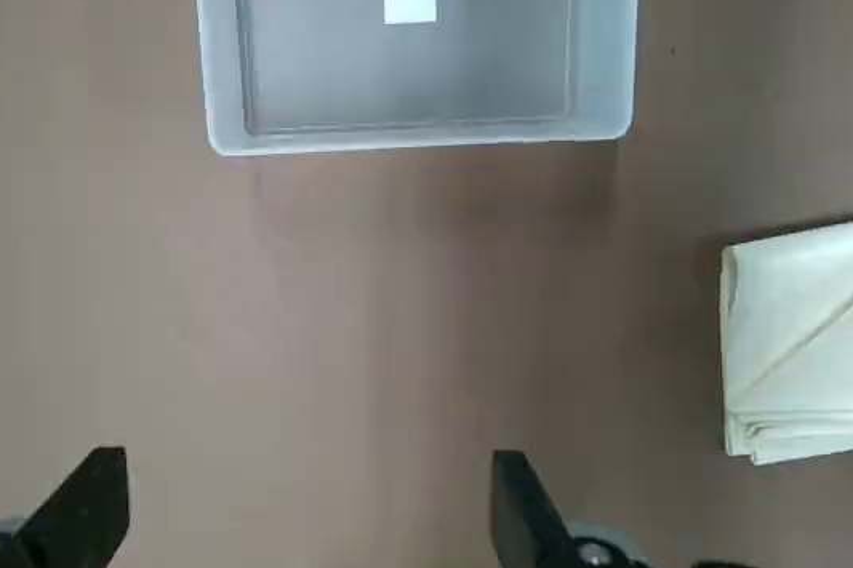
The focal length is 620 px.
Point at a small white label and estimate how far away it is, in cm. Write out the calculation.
Location: (410, 0)
Edge pixels: (384, 2), (436, 2)
Apparent span = 436 - 384 = 52 px
Real span ~ 4.5 cm
Depth = focal length * real span / apparent span = 620 * 4.5 / 52 = 53.7 cm
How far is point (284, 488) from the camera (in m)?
0.639
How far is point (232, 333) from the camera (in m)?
0.607
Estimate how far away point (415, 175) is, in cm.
57.5
